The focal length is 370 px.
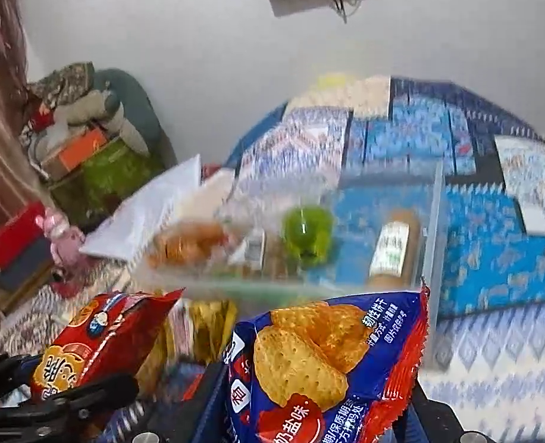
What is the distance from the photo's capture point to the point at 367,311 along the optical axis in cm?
10.2

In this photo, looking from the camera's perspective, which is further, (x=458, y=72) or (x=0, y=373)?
(x=458, y=72)

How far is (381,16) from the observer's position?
45.93 inches

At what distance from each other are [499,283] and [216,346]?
0.760ft

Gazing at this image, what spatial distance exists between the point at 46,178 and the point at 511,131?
73.45 inches

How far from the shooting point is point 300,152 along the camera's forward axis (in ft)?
1.889

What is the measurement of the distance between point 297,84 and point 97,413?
1472mm

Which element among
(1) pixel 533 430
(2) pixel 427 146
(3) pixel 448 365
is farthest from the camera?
(2) pixel 427 146

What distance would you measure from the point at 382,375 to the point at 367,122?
0.532m

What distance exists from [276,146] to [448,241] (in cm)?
35.1

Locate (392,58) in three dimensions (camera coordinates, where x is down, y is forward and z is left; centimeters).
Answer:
(-63.1, 124.3, -43.1)

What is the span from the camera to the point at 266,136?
0.612 m

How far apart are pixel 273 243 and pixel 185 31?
4.912ft

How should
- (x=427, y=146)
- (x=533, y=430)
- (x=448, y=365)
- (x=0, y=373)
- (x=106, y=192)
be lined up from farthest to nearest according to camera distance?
(x=106, y=192)
(x=427, y=146)
(x=448, y=365)
(x=0, y=373)
(x=533, y=430)

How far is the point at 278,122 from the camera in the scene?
63.5 centimetres

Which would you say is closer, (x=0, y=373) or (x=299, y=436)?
(x=299, y=436)

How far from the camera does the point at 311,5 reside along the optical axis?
1235mm

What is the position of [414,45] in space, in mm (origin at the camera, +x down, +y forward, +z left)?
(-671, 1183, -497)

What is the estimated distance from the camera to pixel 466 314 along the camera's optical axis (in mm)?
241

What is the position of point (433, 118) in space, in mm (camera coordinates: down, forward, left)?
(-173, 535, -250)

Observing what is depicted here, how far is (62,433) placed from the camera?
4.58 inches

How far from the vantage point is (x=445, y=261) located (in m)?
0.300

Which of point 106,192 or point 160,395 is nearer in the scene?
point 160,395
